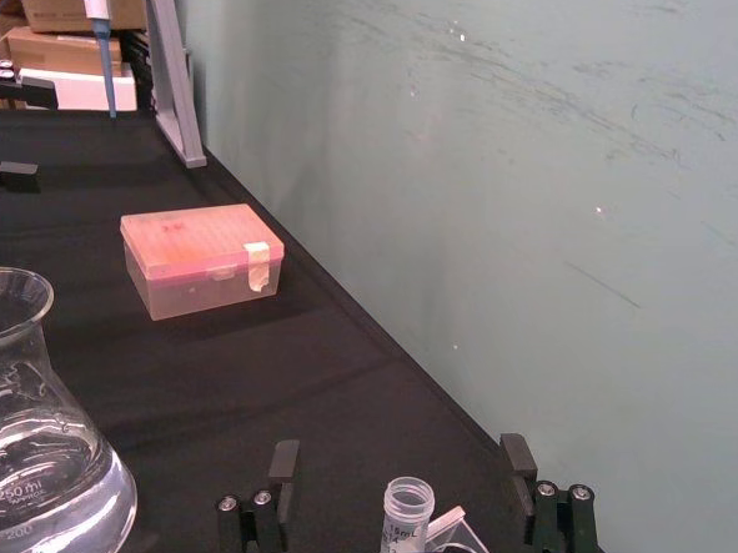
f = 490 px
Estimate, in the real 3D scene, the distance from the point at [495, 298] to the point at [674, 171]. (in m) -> 0.327
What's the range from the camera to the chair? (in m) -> no chair in this image
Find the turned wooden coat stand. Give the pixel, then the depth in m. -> not visible
